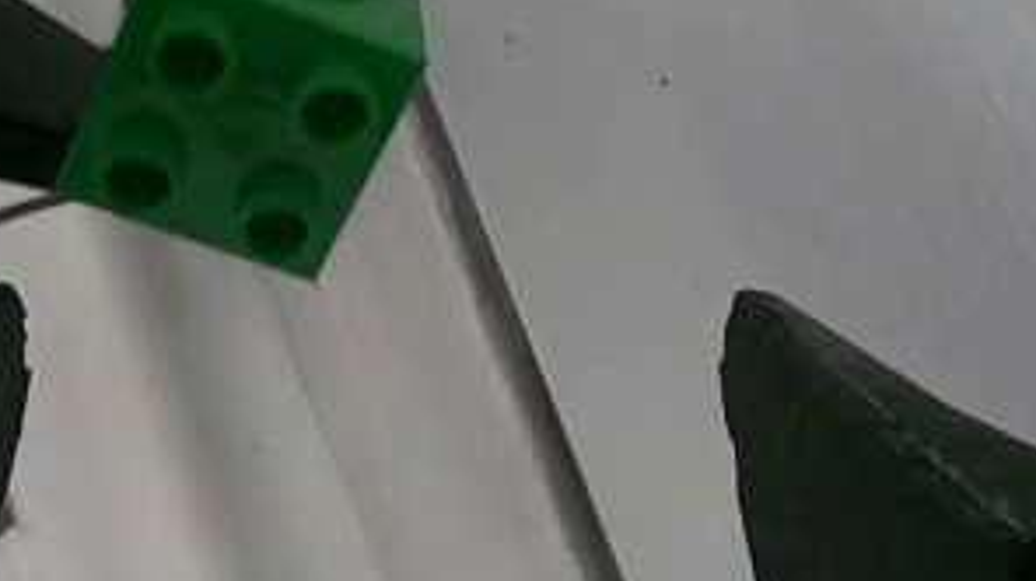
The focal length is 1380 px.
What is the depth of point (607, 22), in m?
0.405
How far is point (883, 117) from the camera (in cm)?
33.1
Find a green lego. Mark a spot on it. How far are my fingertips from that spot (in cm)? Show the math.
Where the fingertips would meet: at (370, 315), depth ≈ 14.9 cm
Green lego: at (257, 82), depth ≈ 14.5 cm
Ahead = object depth - fingertip depth = 14.5 - 14.9 = -0.4 cm
Right of the fingertips ≈ -1.2 cm
Down from the fingertips ≈ -2.5 cm
Total distance = √(ahead² + right² + down²) = √((-0.4)² + (-1.2)² + (-2.5)²) = 2.8 cm
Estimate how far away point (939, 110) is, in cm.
31.9
